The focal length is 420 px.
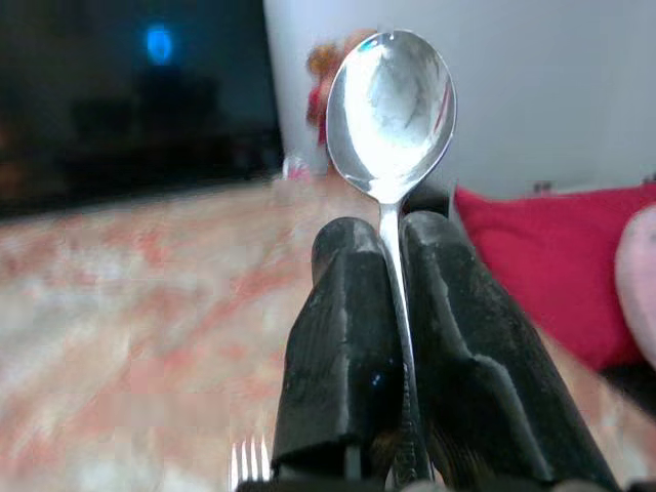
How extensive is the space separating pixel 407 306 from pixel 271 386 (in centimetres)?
27.4

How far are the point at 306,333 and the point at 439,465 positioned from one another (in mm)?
31

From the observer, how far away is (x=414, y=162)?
112 mm

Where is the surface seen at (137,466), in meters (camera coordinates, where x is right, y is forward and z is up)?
(-0.124, 0.270, -0.147)

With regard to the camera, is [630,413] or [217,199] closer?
[630,413]

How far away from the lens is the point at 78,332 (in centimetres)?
42.1

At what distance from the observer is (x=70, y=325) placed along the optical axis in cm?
43.5

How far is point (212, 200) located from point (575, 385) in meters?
0.691

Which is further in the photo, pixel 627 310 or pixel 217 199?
pixel 217 199

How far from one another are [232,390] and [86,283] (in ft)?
1.010

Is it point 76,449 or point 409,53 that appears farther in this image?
point 76,449

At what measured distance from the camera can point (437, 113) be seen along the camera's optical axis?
0.365 feet

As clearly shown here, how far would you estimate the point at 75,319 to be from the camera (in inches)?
17.57

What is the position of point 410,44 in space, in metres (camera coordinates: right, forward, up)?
(0.023, 0.113, 0.055)

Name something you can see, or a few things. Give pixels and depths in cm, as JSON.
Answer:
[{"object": "fork", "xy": [244, 459], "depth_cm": 26.6}, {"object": "silver spoon", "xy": [390, 103], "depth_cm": 11.4}]

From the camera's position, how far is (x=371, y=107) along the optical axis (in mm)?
115

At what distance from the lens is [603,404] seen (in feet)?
0.935

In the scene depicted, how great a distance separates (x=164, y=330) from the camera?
16.14 inches
